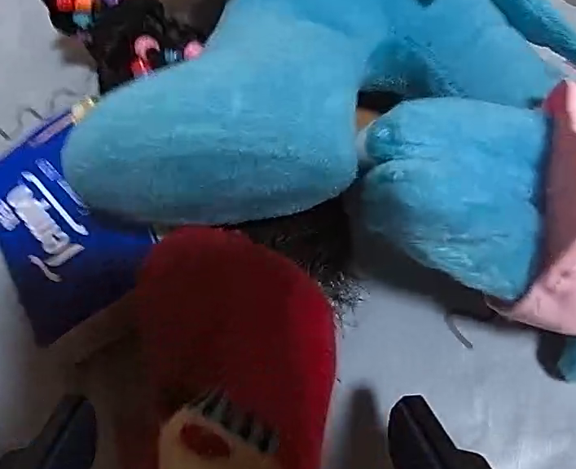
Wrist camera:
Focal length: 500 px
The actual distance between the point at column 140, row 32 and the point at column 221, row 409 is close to 0.128 m.
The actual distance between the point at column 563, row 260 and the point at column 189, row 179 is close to 0.084 m.
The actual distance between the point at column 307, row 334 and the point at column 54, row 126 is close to 0.116 m.
